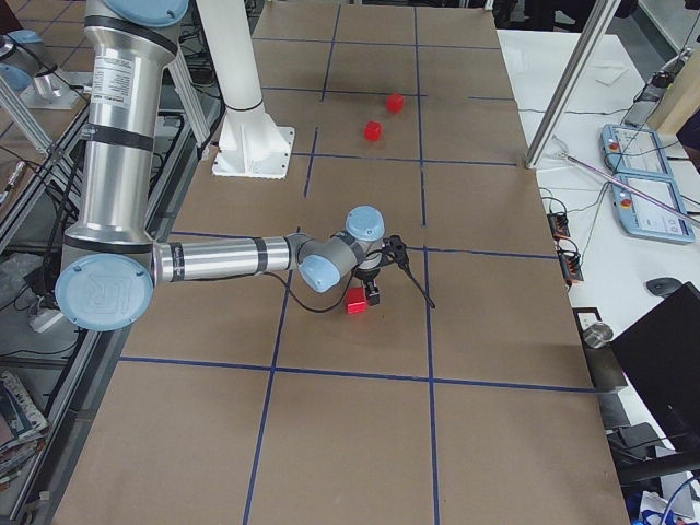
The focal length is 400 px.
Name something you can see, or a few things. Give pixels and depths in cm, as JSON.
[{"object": "black computer mouse", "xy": [663, 287], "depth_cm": 125.8}, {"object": "orange connector block", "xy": [558, 220], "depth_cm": 138.6}, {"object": "black monitor", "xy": [660, 354], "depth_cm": 85.8}, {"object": "metal cup", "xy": [597, 335], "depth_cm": 108.5}, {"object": "aluminium frame post", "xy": [601, 16], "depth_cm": 101.7}]
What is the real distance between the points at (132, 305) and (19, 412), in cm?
145.6
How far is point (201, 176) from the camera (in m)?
1.41
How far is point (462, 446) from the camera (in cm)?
91.9
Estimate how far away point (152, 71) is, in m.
0.56
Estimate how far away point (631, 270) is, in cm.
131.2
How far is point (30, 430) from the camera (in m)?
1.54
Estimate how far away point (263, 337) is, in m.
1.07
